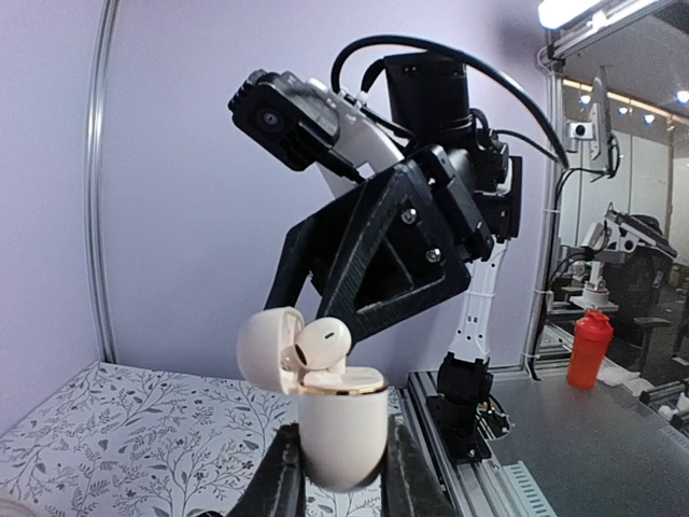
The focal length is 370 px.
**Estimate the distance between the camera and the charging case at 339,421.
A) 73 mm
B) 34 mm
C) 16 mm
D) 157 mm**
A)

**Estimate the distance between the camera and the spot at pixel 382,427.
A) 271 mm
B) 77 mm
C) 144 mm**
B)

**Estimate the distance between the camera and the spot at pixel 390,245.
A) 51 mm
B) 159 mm
C) 90 mm**
B)

**Estimate the distance between the camera and the spot at pixel 115,96.
A) 2168 mm
B) 1209 mm
C) 675 mm**
C)

**Estimate the distance between the camera and the spot at pixel 355,113.
A) 563 mm
B) 182 mm
C) 321 mm
D) 104 mm**
B)

**Estimate the distance between the camera and the spot at pixel 144,389.
A) 641 mm
B) 1101 mm**
A)

**Taking depth into account, what's the distance between the charging case at 339,421 and the spot at pixel 355,113?
A) 96 mm
B) 155 mm**
B)

